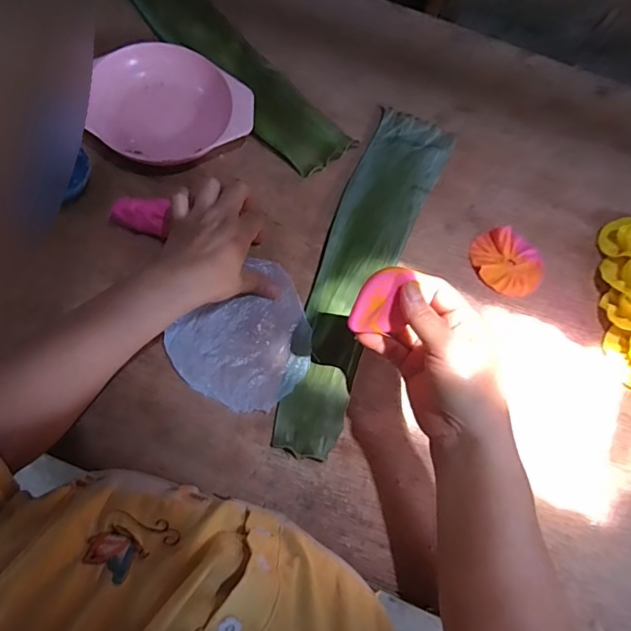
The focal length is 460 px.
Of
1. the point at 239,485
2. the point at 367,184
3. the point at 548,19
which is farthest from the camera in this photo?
the point at 548,19

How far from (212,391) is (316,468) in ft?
0.368

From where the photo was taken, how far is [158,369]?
393 millimetres

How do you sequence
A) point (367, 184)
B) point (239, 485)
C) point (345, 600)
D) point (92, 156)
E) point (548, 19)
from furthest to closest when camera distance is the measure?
point (548, 19) → point (367, 184) → point (92, 156) → point (239, 485) → point (345, 600)

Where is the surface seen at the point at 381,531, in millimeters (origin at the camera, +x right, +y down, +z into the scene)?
(51, 182, 391)

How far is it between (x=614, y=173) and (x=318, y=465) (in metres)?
0.474

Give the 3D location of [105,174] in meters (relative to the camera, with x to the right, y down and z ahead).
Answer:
(-0.217, -0.144, 0.447)

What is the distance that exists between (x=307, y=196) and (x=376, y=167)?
3.31 inches

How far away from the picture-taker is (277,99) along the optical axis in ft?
1.683

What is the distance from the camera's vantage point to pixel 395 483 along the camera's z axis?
41.1 cm

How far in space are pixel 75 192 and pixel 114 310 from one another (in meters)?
0.174

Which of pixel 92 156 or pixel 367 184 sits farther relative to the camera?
pixel 367 184

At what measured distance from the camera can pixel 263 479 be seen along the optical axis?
1.259 feet

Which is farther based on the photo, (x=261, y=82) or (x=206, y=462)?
(x=261, y=82)

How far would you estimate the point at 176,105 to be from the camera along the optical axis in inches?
18.65

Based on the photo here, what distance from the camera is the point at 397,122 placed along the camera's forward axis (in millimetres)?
550

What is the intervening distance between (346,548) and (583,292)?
0.350 meters

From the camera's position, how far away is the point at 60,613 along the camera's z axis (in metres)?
0.186

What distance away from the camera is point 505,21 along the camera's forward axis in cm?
77.5

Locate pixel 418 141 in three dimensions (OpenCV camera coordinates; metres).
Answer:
(0.108, -0.193, 0.544)

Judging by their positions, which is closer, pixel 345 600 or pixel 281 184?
pixel 345 600

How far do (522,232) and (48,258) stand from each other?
48.9cm

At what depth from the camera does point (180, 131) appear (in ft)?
1.556
